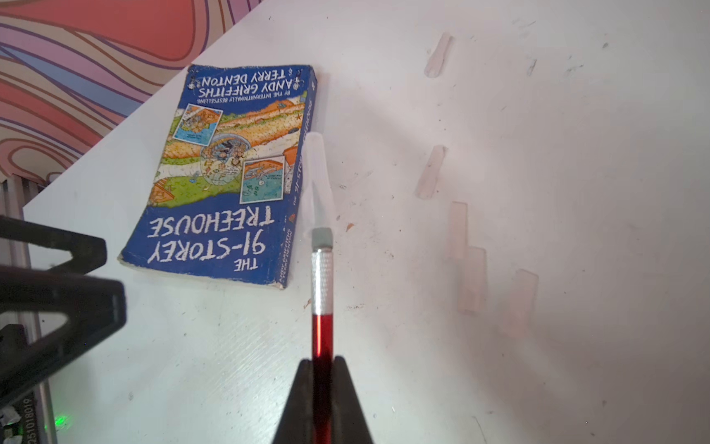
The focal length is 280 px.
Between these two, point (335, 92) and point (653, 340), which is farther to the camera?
point (335, 92)

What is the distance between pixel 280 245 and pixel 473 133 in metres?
0.18

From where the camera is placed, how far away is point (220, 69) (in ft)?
0.88

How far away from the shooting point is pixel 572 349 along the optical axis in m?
0.18

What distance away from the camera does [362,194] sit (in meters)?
0.24

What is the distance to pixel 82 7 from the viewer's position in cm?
28.2

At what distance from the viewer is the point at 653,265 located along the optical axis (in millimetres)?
191

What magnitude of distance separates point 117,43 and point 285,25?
0.22 m

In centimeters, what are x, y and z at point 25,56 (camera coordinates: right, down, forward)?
(-37.9, -17.8, 27.3)

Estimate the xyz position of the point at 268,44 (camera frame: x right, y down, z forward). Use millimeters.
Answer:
(-105, -200, 320)

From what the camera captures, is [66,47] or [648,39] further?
[66,47]

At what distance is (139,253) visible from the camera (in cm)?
20.7

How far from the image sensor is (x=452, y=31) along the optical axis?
0.28 meters

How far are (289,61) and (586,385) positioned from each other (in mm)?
353

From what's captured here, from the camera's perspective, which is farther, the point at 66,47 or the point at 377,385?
the point at 66,47

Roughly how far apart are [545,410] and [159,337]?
0.28m

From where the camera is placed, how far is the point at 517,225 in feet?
0.69

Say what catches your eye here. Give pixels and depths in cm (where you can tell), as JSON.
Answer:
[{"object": "red carving knife", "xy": [322, 328], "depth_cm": 9.7}, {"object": "translucent protective cap", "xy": [319, 182]}]
